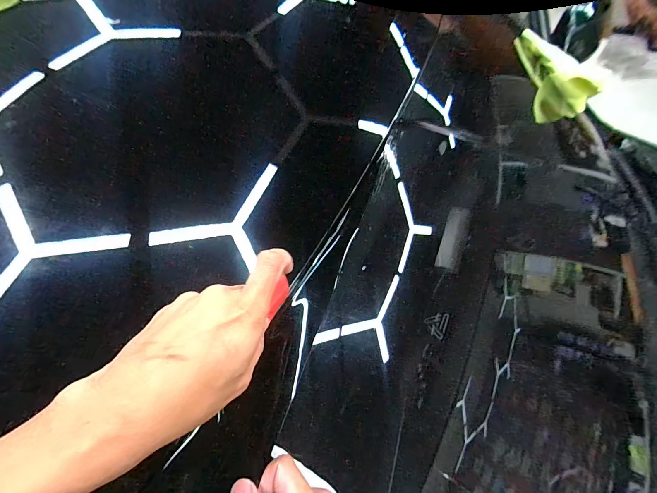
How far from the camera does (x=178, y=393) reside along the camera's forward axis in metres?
0.169

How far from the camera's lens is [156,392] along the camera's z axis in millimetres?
164

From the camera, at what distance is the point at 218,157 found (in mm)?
874

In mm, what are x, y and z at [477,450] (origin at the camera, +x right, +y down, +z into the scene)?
(646, 884, 1412)

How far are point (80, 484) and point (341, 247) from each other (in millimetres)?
821

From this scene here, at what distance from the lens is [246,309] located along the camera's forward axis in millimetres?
198

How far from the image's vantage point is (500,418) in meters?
1.343

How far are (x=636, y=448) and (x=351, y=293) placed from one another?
1.002m

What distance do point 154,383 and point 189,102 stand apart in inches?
32.64

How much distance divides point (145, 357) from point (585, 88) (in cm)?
102.2

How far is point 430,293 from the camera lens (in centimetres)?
140.5

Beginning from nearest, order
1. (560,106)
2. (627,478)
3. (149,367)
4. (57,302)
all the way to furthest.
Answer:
1. (149,367)
2. (57,302)
3. (560,106)
4. (627,478)

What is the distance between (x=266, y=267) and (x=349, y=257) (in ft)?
2.423

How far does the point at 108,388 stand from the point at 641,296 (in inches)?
53.02

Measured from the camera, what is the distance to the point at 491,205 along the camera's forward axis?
1.362 meters

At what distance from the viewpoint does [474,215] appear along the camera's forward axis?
1424 millimetres

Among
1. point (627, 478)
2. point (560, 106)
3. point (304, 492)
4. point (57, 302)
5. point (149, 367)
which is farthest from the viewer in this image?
point (627, 478)

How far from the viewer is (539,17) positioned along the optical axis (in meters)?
1.175

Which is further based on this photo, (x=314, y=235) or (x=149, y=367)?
(x=314, y=235)

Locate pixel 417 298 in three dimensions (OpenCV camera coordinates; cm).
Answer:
(38.7, 22.9, 142.3)

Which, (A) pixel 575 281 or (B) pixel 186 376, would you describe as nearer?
(B) pixel 186 376

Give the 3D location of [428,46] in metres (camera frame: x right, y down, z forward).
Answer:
(0.367, -0.732, 1.193)

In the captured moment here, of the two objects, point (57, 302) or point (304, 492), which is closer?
point (304, 492)
